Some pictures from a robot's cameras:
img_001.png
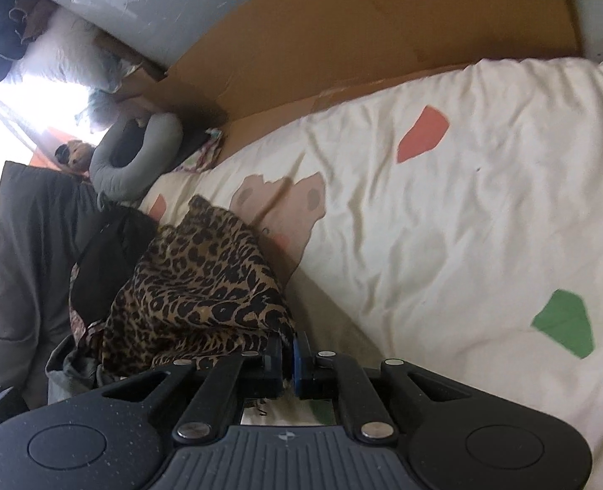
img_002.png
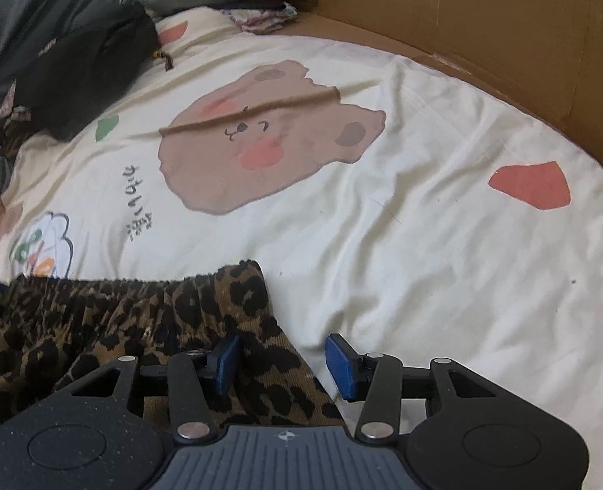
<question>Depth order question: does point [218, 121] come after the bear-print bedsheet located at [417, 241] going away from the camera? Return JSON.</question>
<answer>{"result": true}</answer>
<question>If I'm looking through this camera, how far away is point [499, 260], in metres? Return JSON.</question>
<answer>{"result_m": 0.167}</answer>
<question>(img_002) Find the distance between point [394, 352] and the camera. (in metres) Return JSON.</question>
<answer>{"result_m": 0.151}</answer>
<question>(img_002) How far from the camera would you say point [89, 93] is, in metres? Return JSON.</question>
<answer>{"result_m": 0.362}</answer>
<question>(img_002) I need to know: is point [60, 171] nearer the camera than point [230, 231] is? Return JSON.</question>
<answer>{"result": false}</answer>
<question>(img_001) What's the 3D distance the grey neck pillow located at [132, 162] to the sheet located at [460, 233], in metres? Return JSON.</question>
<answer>{"result_m": 0.708}</answer>
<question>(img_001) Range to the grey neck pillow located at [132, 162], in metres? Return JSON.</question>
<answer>{"result_m": 0.654}</answer>
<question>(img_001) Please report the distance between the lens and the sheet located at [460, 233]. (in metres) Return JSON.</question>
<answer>{"result_m": 0.252}</answer>
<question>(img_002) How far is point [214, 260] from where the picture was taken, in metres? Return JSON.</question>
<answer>{"result_m": 0.200}</answer>
